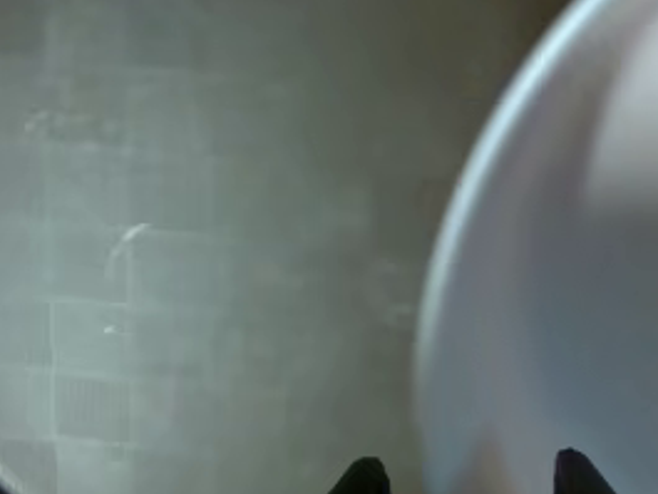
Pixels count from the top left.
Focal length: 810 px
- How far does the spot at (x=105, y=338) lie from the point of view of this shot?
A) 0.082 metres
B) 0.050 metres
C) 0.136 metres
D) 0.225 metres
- C
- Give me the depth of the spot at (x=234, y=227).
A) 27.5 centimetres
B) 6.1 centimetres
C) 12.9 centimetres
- C
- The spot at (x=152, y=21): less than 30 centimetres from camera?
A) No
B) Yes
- B
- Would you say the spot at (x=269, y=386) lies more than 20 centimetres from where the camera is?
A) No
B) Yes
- A
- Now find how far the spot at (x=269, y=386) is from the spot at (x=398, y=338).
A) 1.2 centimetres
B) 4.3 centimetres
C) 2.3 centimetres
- C
